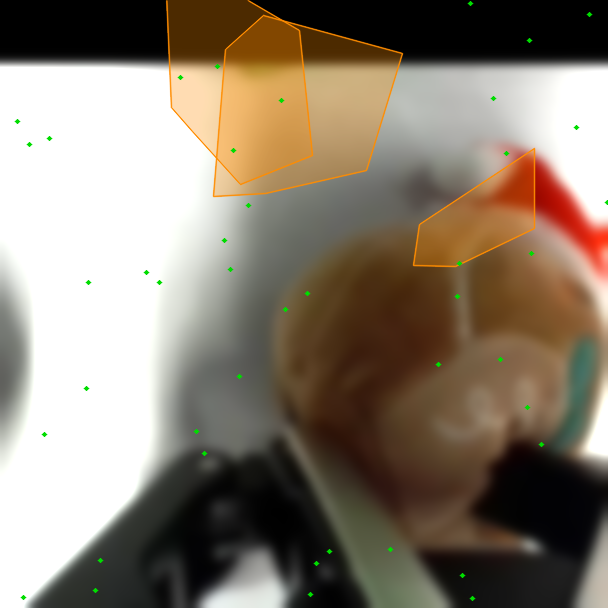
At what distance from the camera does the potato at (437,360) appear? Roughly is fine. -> 11 cm.
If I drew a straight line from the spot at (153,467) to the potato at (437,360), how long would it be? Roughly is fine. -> 12 cm.
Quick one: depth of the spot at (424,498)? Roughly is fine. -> 11 cm.
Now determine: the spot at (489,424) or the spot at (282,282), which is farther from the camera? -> The spot at (282,282).
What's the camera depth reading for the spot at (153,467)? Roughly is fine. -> 18 cm.
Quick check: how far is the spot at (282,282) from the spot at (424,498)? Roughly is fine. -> 9 cm.
